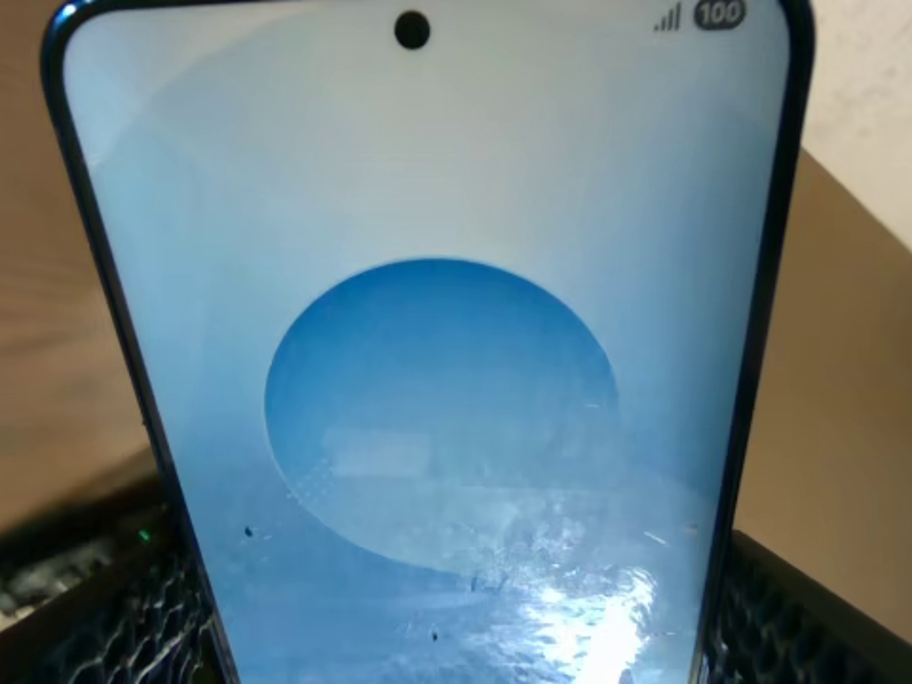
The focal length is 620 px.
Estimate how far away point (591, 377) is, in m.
0.08
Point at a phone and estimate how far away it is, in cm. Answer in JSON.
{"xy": [436, 198], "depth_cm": 6.9}
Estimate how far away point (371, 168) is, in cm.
6.8
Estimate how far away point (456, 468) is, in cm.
8.3
